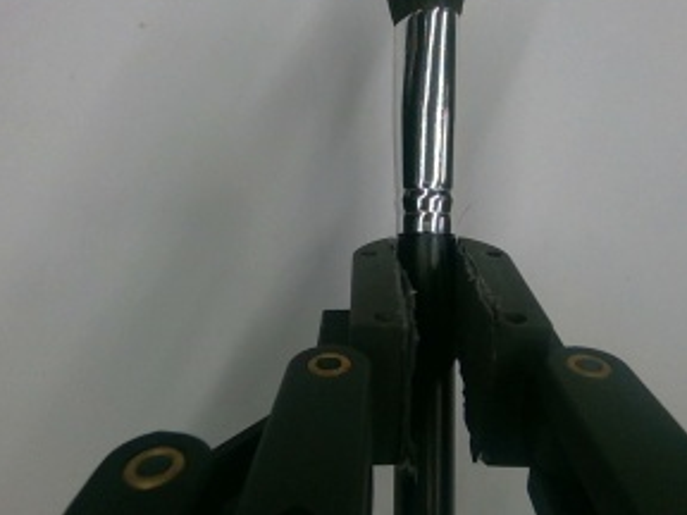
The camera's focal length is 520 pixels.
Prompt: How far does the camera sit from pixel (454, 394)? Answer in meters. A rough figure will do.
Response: 0.09 meters or so.

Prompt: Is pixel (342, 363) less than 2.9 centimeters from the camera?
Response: Nope

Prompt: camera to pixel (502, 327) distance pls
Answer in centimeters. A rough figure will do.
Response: The depth is 7 centimeters.

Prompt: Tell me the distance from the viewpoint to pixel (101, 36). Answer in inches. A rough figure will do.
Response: It's 6 inches away.

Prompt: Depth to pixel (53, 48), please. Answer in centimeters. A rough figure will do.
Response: Maybe 16 centimeters.

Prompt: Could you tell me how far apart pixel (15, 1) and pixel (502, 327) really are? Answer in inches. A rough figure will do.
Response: 7 inches or so.

